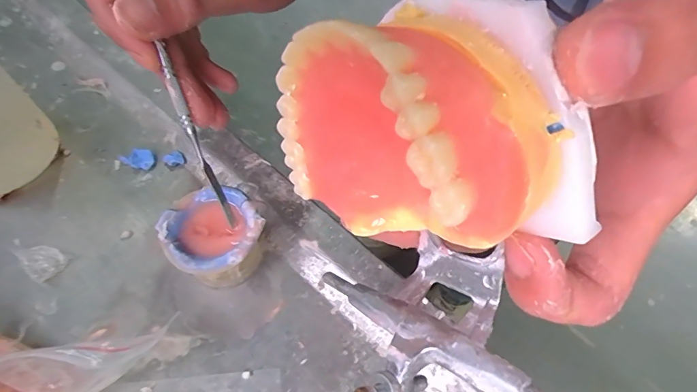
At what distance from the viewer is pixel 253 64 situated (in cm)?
47.3

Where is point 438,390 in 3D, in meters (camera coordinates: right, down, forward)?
(0.043, 0.094, 0.197)

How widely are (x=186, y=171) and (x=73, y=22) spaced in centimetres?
15.7

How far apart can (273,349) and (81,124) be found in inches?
7.58

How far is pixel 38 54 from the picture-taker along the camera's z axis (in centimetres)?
29.6

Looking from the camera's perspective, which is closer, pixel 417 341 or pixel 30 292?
pixel 417 341

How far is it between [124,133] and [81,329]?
12.1 centimetres

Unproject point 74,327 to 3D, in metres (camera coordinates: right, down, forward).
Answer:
(-0.136, 0.065, 0.204)

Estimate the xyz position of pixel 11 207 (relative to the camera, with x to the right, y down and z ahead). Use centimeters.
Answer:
(-19.4, 0.7, 23.6)

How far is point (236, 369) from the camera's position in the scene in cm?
19.9

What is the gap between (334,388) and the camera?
19.7cm

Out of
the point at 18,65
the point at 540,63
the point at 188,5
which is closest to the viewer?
the point at 540,63

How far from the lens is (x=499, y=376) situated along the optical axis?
0.102m

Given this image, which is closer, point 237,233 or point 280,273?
point 237,233

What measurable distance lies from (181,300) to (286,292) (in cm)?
5.4

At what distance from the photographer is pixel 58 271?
21.8 centimetres

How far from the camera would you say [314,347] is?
0.675 feet

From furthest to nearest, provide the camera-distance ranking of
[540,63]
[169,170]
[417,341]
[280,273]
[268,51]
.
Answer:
[268,51] > [169,170] > [280,273] > [417,341] > [540,63]

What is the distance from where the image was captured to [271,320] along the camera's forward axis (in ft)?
0.692

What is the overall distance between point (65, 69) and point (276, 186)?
0.589ft

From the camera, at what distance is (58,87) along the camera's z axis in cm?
27.6

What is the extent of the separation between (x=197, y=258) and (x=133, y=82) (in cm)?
15.6

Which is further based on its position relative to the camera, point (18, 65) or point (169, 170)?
point (18, 65)
